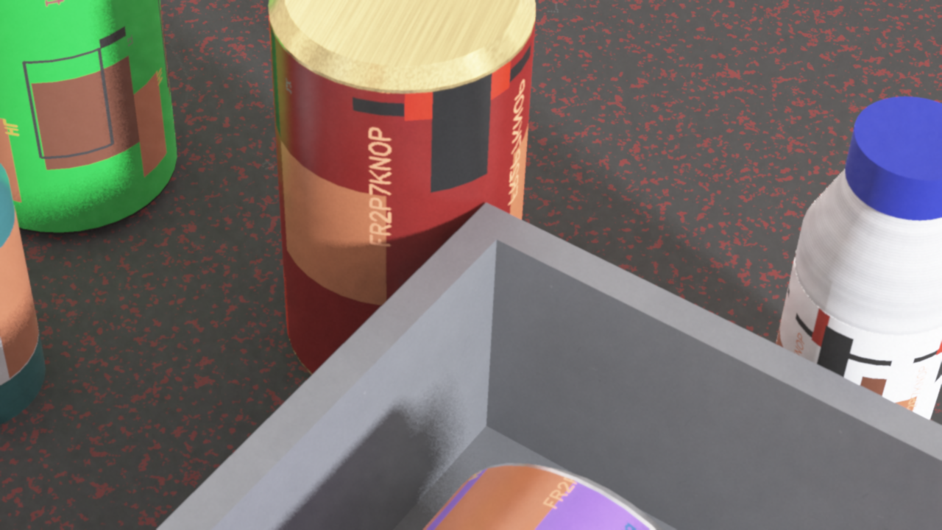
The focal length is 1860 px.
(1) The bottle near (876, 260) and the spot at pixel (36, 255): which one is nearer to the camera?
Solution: The nearer one is the bottle near (876, 260).
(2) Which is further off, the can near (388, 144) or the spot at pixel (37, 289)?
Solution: That would be the spot at pixel (37, 289).
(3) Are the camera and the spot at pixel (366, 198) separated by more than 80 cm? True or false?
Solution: False
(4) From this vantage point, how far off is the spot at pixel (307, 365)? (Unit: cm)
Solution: The depth is 52.3 cm.
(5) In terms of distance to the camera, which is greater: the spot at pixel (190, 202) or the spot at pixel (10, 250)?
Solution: It's the spot at pixel (190, 202).
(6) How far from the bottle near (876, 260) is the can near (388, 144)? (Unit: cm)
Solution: It comes to 12.0 cm.
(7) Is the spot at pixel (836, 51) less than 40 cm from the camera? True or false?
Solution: False
